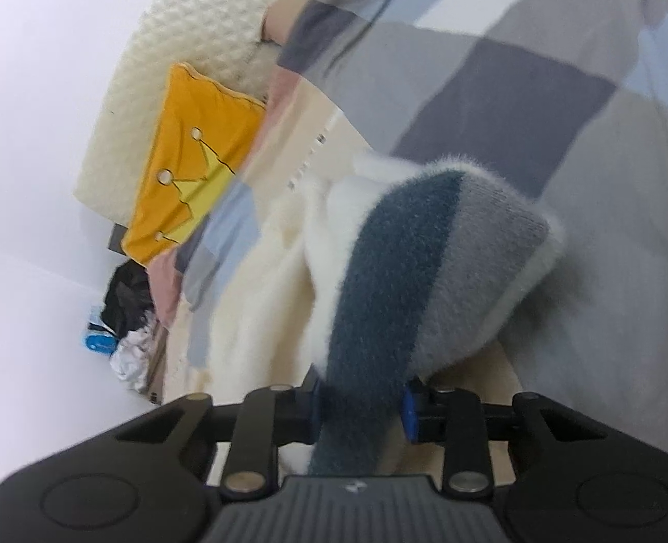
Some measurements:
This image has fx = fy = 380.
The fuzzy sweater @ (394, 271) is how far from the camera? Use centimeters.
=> 11.7 cm
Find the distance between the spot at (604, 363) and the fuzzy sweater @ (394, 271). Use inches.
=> 4.3 in
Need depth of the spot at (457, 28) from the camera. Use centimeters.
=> 35.0 cm
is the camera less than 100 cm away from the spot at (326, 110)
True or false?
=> true
